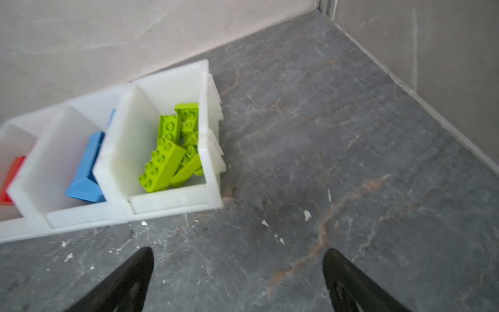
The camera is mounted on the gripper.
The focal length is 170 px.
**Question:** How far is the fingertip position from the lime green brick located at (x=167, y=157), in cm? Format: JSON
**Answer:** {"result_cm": 14.9}

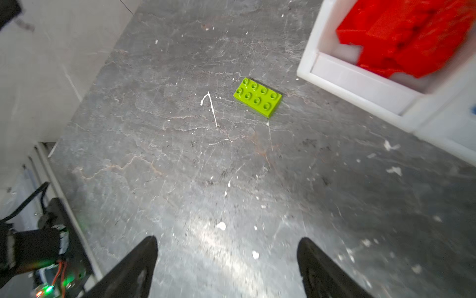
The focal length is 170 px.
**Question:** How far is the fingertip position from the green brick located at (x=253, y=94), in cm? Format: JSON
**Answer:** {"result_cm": 18.9}

